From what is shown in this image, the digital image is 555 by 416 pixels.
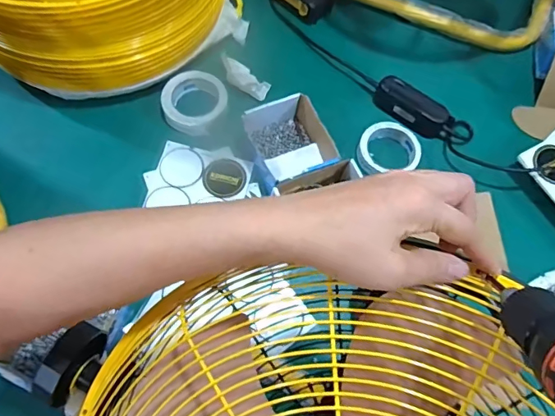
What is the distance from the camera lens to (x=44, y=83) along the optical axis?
0.724 metres

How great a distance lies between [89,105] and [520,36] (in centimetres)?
78.0

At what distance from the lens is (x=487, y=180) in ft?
2.495

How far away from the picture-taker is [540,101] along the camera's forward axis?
0.820 m

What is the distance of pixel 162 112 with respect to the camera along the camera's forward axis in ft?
2.486

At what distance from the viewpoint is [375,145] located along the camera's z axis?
2.523 ft

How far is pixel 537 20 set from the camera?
0.860m

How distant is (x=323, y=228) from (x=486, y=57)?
0.746 meters

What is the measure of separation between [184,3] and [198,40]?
0.325 ft

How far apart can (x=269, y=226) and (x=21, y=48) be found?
1.957ft

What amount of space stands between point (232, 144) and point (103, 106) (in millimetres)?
232

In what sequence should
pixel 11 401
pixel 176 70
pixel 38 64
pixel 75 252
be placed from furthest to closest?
1. pixel 176 70
2. pixel 38 64
3. pixel 11 401
4. pixel 75 252

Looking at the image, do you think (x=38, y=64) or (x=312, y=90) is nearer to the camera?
(x=38, y=64)

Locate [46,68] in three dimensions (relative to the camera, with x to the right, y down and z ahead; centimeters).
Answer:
(-36.2, -22.0, 70.5)

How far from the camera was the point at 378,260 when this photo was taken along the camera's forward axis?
26.0 centimetres

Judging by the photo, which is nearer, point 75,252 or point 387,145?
point 75,252

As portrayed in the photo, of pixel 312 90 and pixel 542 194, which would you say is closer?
pixel 542 194

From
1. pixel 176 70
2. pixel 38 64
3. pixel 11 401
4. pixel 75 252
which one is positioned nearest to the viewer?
pixel 75 252

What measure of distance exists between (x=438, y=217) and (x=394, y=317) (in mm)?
96

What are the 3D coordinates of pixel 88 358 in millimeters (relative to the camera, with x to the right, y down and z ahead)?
(-156, 122, 387)

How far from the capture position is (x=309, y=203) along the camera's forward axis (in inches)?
10.77

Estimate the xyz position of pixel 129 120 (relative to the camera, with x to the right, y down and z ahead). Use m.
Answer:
(-0.248, -0.148, 0.763)

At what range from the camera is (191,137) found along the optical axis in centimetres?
76.8
